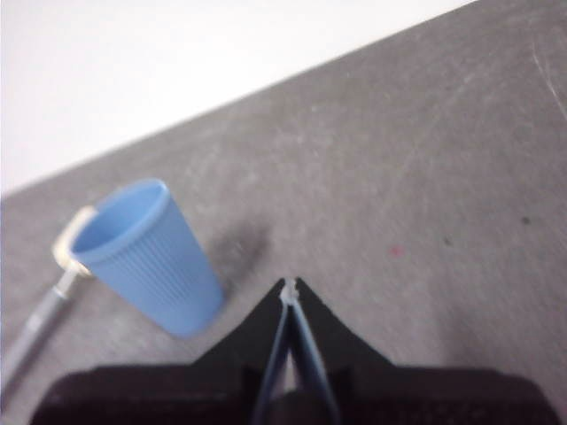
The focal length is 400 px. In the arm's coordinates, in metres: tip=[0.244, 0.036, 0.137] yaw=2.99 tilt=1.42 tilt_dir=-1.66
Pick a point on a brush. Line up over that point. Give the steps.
Brush: pixel (40, 318)
Spot straight below the gripper: below the image
Gap right in the image ≈ -0.321 m
Gap up in the image ≈ 0.202 m
Image right, in the arm's axes = (cos(yaw), sin(yaw)) = (cos(2.99), sin(2.99)) = (-0.989, 0.151)
Image up, in the arm's axes = (-sin(yaw), cos(yaw)) = (-0.151, -0.989)
Move = gap right · image right + gap up · image up = -0.321 · (-0.989, 0.151) + 0.202 · (-0.151, -0.989) = (0.287, -0.248) m
Goal = tip + move = (0.244, 0.036) + (0.287, -0.248) = (0.531, -0.212) m
Distance to move = √(0.287² + (-0.248)²) = 0.379 m
Lined up before moving (within 0.02 m)? 0.379 ≥ 0.02, so no
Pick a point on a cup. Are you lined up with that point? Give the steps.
Cup: pixel (151, 257)
Spot straight below the gripper: below the image
Gap right in the image ≈ -0.116 m
Gap up in the image ≈ 0.120 m
Image right, in the arm's axes = (cos(yaw), sin(yaw)) = (cos(2.99), sin(2.99)) = (-0.989, 0.151)
Image up, in the arm's axes = (-sin(yaw), cos(yaw)) = (-0.151, -0.989)
Move = gap right · image right + gap up · image up = -0.116 · (-0.989, 0.151) + 0.120 · (-0.151, -0.989) = (0.097, -0.136) m
Goal = tip + move = (0.244, 0.036) + (0.097, -0.136) = (0.341, -0.100) m
Distance to move = √(0.097² + (-0.136)²) = 0.167 m
Lined up (within 0.02 m)? 0.167 ≥ 0.02, so no
